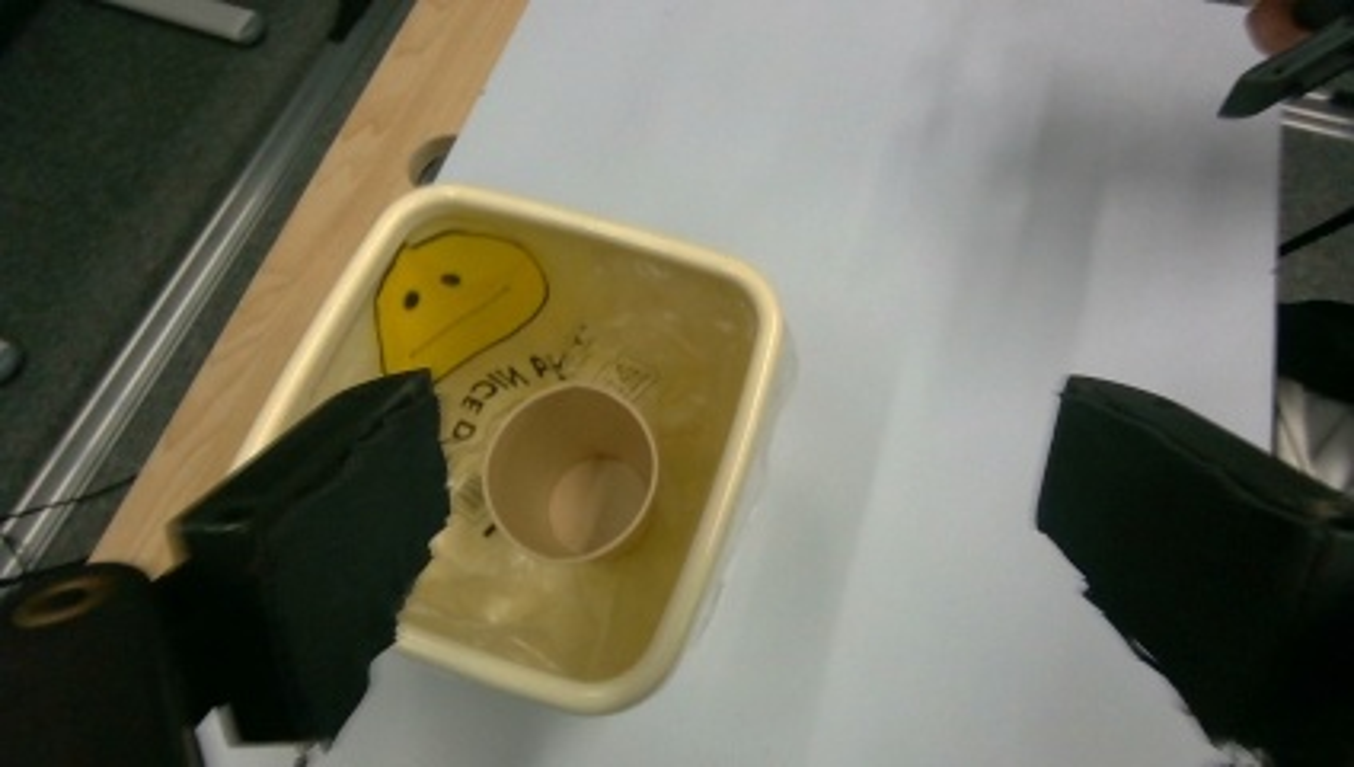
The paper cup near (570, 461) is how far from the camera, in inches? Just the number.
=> 13.9
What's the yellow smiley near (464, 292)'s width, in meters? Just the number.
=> 0.069
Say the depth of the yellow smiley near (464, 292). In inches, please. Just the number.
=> 11.8
